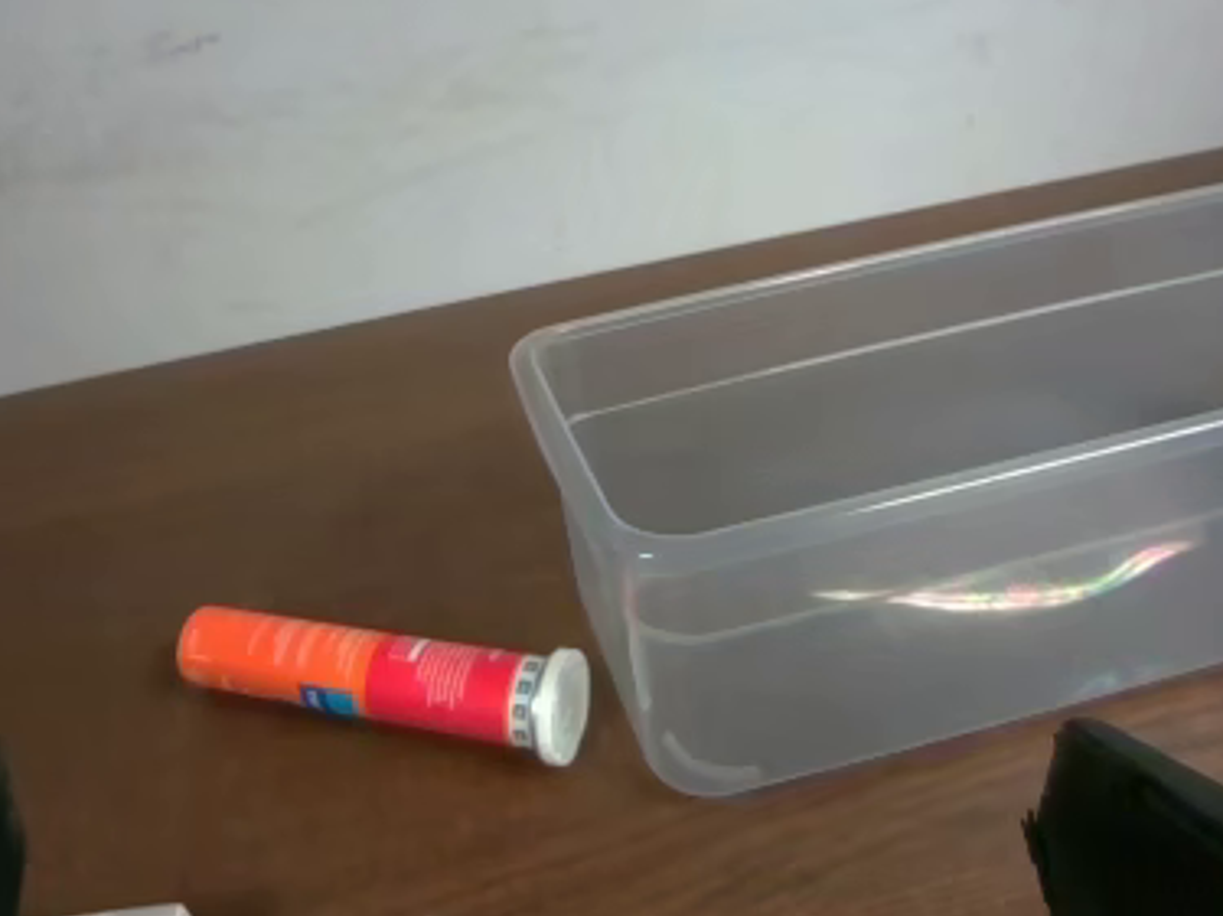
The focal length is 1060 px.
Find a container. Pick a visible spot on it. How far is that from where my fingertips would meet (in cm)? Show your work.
Where the fingertips would meet: at (526, 784), depth ≈ 9.5 cm
Container: at (986, 474), depth ≈ 26.6 cm
Forward = object depth - fingertip depth = 26.6 - 9.5 = 17.1 cm
Right of the fingertips ≈ 11.4 cm
Down from the fingertips ≈ -1.7 cm
Distance = √(forward² + right² + down²) = √(17.1² + 11.4² + (-1.7)²) = 20.6 cm
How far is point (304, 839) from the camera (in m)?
0.309
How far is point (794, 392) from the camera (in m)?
0.388
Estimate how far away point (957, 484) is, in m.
0.265
